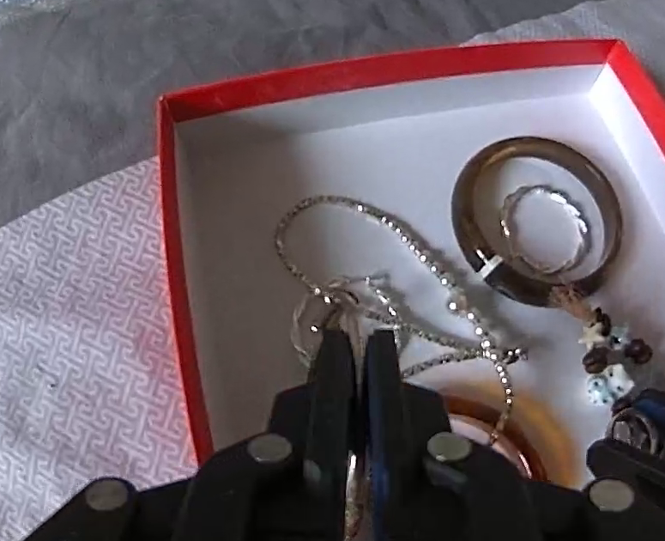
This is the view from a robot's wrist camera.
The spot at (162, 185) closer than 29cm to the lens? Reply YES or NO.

YES

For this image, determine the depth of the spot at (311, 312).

I'd estimate 18.6cm.

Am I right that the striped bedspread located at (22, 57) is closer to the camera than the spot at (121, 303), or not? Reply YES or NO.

NO

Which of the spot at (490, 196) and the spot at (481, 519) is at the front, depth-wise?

The spot at (481, 519), by the look of it.

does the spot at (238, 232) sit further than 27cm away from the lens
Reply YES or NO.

NO

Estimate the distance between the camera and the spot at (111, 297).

18.7cm.

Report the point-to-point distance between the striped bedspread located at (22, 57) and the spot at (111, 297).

approx 17.0cm

